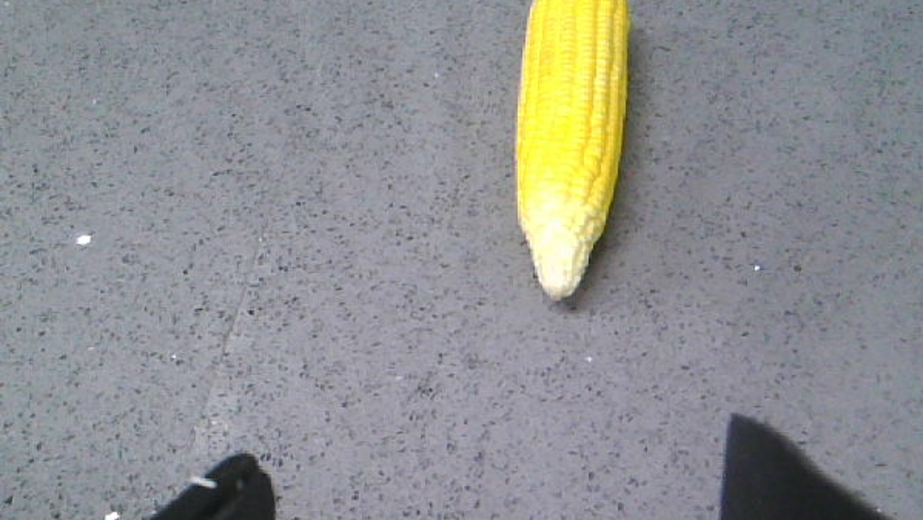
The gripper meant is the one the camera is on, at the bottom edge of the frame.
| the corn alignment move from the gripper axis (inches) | 1.3 to the right and 1.7 up |
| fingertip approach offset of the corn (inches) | 9.8 |
